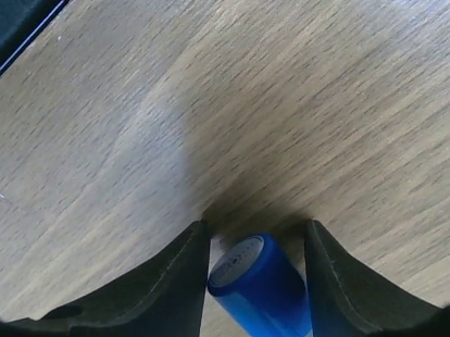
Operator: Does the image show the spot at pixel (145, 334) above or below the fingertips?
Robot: below
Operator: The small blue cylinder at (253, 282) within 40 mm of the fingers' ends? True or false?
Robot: true
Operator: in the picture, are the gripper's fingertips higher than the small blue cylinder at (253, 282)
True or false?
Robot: true
